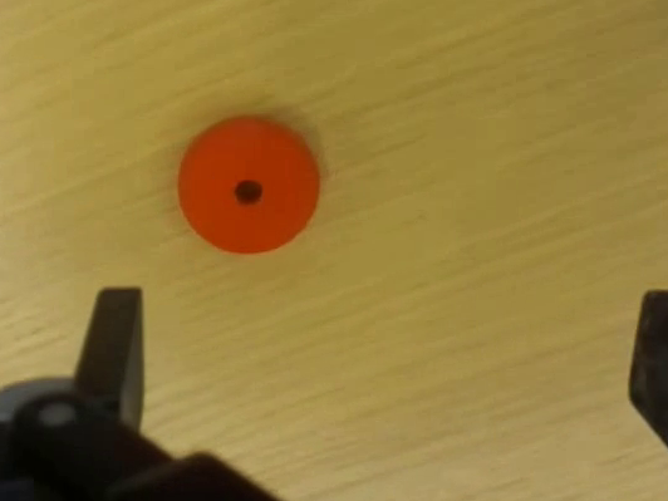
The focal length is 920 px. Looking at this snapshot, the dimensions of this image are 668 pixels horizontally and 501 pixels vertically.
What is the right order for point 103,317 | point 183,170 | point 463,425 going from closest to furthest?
1. point 103,317
2. point 183,170
3. point 463,425

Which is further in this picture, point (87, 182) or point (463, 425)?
point (463, 425)

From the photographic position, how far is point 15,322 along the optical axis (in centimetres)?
25.9

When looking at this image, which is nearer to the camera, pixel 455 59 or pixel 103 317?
pixel 103 317

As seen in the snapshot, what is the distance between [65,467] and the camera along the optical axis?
0.10 metres

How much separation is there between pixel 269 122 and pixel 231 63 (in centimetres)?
1.8

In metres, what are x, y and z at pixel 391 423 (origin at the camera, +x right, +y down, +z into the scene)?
(0.016, 0.052, 0.288)

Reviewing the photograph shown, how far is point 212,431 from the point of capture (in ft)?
0.92

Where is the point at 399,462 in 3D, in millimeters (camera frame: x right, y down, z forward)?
(19, 65, 294)

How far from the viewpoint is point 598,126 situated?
25.6 centimetres

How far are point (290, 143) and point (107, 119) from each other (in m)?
0.05

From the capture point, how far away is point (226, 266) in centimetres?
25.9

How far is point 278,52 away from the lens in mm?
236

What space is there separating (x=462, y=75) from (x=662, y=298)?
0.10 m

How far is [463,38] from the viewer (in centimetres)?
24.1

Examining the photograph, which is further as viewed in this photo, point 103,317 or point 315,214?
point 315,214

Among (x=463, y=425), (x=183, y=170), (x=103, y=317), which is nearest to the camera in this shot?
(x=103, y=317)

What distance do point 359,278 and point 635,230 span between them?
78mm

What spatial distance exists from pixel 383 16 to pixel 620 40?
0.06m

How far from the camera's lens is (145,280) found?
10.17 inches

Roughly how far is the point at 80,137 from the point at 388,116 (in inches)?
3.24

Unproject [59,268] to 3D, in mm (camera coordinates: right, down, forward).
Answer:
(-78, 5, 253)

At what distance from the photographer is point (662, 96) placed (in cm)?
25.5
